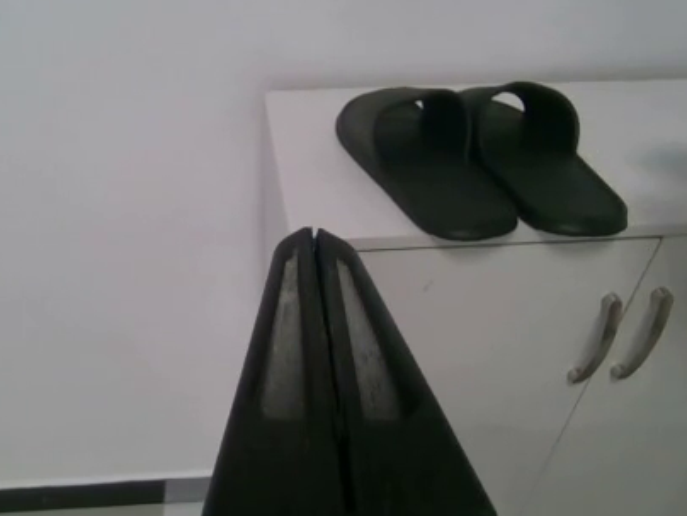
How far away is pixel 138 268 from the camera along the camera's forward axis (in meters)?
0.481

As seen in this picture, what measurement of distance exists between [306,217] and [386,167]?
5.5 cm

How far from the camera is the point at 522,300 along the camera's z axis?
0.304 metres

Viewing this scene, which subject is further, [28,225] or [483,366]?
[28,225]

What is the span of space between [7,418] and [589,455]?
55.5 centimetres

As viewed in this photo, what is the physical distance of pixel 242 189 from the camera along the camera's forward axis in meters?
0.459

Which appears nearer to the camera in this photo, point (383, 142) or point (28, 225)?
point (383, 142)

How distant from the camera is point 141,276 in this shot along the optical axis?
1.594ft

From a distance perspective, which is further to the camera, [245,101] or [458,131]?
[245,101]

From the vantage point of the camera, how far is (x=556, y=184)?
29.4cm

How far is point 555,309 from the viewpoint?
0.314 metres

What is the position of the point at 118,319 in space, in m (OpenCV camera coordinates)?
(-0.216, 0.058, 0.507)

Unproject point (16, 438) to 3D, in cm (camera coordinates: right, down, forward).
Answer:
(-36.8, 20.3, 57.2)

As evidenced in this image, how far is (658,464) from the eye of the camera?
438 mm

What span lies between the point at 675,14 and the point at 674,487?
369 millimetres

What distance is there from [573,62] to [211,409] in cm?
48.0

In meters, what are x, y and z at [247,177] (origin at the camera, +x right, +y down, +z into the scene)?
(-0.081, -0.066, 0.454)

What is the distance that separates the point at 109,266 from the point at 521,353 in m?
0.345

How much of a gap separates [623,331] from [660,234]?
6.5 centimetres

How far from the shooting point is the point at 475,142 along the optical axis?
317mm

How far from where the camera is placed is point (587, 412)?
38.1 cm
